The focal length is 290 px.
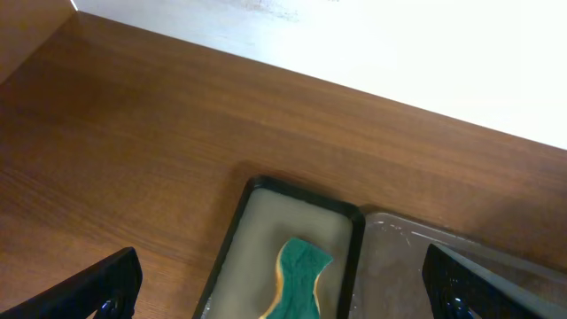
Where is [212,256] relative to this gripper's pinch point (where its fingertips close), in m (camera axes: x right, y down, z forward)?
(-0.104, 0.107, 0.323)

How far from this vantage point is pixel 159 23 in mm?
599

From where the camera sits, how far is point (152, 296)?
385 millimetres

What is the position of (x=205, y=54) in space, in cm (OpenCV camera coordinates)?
(-16.6, -22.4, 60.7)

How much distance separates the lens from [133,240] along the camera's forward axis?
0.416 metres

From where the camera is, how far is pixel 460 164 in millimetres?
548

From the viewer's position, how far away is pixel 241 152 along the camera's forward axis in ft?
1.661

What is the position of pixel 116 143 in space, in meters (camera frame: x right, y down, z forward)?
(-0.286, -0.029, 0.486)

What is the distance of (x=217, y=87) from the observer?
570mm

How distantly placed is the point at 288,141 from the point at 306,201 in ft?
0.399

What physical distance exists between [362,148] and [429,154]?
132 mm

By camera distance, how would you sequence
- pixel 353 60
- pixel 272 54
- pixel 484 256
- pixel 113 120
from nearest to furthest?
pixel 484 256, pixel 113 120, pixel 353 60, pixel 272 54

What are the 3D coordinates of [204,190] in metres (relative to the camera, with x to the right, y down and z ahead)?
(-0.130, 0.048, 0.465)

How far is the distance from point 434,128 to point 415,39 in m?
0.193

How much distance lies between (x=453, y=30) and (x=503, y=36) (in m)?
0.073

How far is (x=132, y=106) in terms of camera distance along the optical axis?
52.4 cm

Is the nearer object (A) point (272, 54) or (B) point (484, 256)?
(B) point (484, 256)

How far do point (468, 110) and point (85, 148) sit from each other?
2.346ft

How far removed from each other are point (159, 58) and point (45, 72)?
0.671 ft

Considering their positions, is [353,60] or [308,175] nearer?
[308,175]

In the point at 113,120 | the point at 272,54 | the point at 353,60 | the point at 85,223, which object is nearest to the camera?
the point at 85,223

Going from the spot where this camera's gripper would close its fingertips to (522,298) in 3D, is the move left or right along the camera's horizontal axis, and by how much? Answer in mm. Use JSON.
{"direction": "right", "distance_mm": 55}

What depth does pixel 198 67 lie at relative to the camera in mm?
588

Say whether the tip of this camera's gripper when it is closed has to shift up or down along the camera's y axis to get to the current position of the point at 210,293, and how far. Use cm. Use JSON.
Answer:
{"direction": "down", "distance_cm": 14.8}

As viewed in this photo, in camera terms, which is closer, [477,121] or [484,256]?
[484,256]

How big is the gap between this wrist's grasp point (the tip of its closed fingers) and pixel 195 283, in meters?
0.355

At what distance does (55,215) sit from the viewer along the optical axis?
42.0cm
